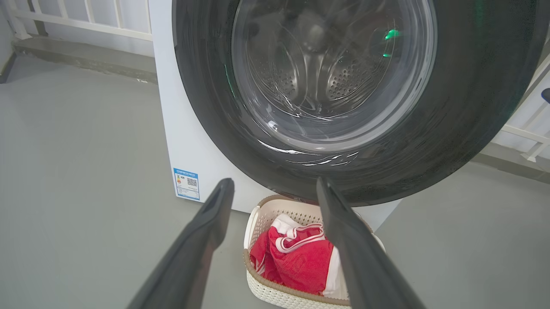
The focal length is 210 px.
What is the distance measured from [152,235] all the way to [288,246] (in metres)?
0.34

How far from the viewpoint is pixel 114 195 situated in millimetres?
560

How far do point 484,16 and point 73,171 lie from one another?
37.05 inches

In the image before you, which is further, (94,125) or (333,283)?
(94,125)

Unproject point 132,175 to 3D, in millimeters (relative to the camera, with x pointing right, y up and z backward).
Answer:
(-431, -38, -620)

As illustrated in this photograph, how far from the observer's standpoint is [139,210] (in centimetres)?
54.9

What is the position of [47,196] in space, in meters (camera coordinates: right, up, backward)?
(-0.583, -0.088, -0.502)

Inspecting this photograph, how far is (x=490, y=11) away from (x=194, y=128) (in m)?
0.53

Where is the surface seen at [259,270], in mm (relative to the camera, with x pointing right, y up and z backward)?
(-37, -255, -487)

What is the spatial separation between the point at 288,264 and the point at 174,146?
0.39 m

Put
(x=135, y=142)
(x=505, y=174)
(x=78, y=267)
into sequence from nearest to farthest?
(x=78, y=267)
(x=135, y=142)
(x=505, y=174)

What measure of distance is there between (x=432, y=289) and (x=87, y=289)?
2.944 feet

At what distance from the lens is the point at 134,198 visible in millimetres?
568

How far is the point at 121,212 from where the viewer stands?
1.744 feet

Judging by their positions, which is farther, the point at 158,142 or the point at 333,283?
the point at 158,142

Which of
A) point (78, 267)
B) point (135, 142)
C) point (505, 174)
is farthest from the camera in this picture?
point (505, 174)

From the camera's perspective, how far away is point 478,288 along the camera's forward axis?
2.143 feet

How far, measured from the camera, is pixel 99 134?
695 millimetres

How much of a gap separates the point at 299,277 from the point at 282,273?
0.04m

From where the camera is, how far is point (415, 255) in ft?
2.25

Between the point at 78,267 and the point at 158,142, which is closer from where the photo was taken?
the point at 78,267

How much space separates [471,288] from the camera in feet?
2.11

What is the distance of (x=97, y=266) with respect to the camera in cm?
43.3
